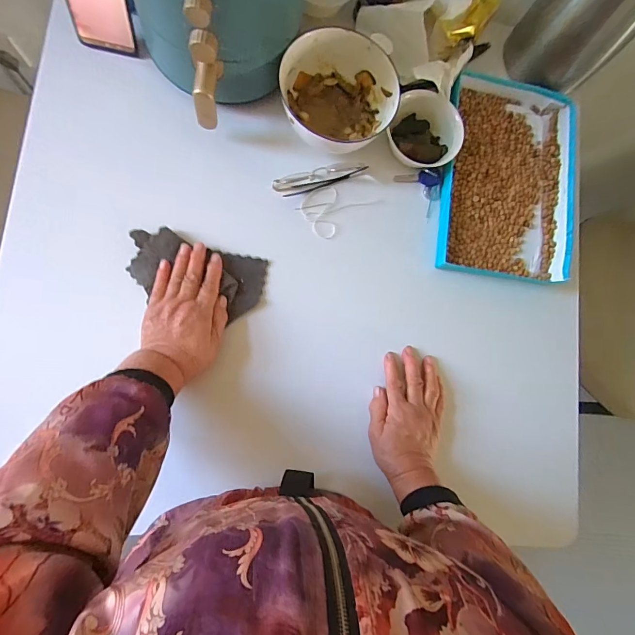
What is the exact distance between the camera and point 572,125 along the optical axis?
567mm

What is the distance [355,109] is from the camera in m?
0.525

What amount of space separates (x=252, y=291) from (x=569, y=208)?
0.469 metres

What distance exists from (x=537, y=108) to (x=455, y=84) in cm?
14.4

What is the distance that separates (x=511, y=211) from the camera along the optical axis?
0.562m

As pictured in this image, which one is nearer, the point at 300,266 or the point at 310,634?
the point at 310,634

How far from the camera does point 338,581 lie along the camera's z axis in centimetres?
20.5

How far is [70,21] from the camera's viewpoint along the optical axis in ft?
1.571

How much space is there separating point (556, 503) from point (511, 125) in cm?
55.2

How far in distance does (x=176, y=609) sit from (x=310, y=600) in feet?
0.206

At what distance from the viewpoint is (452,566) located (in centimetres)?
24.2

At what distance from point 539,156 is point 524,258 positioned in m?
0.152

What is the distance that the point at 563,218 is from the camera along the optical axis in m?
0.559

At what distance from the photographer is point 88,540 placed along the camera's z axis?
268 millimetres

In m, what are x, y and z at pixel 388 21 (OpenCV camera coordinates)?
(0.093, -0.389, 0.508)

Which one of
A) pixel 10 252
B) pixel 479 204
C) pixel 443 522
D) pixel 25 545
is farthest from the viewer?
pixel 479 204

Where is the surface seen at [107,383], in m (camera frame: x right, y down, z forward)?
(-0.198, 0.062, 0.364)

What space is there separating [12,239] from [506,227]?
0.650m

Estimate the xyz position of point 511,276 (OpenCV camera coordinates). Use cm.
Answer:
(27.9, -5.9, 55.8)

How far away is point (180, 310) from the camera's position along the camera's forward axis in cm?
45.6

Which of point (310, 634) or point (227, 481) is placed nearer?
point (310, 634)

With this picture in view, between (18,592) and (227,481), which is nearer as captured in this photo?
(18,592)

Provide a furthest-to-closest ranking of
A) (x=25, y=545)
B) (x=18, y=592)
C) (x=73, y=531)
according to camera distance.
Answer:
1. (x=73, y=531)
2. (x=25, y=545)
3. (x=18, y=592)
